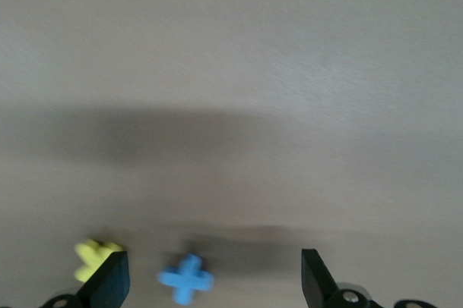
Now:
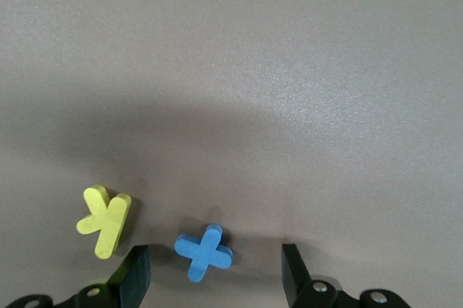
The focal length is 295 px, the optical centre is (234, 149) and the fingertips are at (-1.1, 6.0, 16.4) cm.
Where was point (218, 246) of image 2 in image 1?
[200, 272]
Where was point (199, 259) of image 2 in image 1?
[183, 286]
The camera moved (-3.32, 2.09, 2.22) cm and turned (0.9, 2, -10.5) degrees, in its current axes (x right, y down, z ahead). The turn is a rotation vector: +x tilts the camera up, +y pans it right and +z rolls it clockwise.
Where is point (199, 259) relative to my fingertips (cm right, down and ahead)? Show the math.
Match in image 1: (183, 286)
Lens distortion: small
Corrected for the turn = (183, 286) rotated by (-0.9, -2, 10.5) degrees = (147, 280)
Shift in x = 147 − 199 = -52 px
Pixels from centre = 147 − 234 = -87 px
Depth = (focal length × move right − pixels from centre × move ahead) / shift = (295 × (-3.32) − (-87) × 2.22) / (-52) = (-979.4 − (-193.14)) / (-52) = -786.26 / (-52) = 15.1 cm
Right of the camera = (x − centre x) × depth / focal length = (199 − 234) × 15.1 / 295 = -1.8 cm
Down from the camera = (y − centre y) × depth / focal length = (259 − 149) × 15.1 / 295 = 5.6 cm
Offset = (right, down, depth) − fingertips = (-1.8, 5.6, 15.1) − (-1.1, 6.0, 16.4) = (-0.7, -0.4, -1.3) cm
Would closing now pinch that exact spot? yes
